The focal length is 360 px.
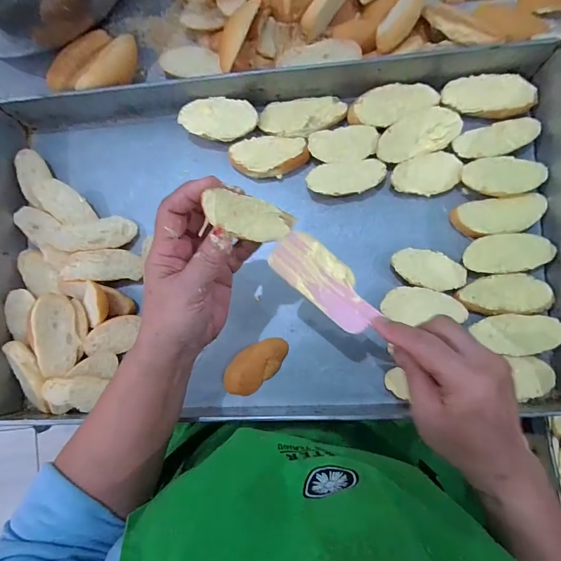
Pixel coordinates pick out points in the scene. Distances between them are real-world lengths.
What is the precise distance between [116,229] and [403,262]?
32.7 cm

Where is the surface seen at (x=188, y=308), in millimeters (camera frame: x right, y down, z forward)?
(-66, 22, 256)

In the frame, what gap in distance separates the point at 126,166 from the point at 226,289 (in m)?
0.256

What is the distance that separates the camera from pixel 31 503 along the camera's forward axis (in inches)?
9.80

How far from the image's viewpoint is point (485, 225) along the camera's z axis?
0.386 m

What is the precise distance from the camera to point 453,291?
1.265 feet

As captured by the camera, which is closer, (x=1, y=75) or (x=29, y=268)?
(x=29, y=268)

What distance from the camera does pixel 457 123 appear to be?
402mm

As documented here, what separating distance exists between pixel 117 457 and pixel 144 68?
1.483ft

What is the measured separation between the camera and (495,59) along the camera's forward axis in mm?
392

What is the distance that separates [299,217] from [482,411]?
0.897 ft

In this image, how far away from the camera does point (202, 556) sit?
175mm

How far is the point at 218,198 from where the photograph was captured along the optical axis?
259 millimetres

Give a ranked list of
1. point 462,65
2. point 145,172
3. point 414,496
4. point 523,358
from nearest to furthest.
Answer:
1. point 414,496
2. point 523,358
3. point 462,65
4. point 145,172

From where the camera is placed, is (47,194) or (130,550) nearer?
(130,550)

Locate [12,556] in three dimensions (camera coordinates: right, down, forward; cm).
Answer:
(-18.4, 19.0, 22.4)

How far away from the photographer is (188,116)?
0.422m

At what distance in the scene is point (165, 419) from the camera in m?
0.288

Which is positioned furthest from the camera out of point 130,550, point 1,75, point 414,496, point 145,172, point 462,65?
point 1,75

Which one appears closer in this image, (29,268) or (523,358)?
(523,358)

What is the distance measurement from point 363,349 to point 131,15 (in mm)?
497

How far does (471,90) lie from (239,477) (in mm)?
446

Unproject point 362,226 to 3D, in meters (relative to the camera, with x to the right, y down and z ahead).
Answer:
(0.093, -0.059, 0.417)
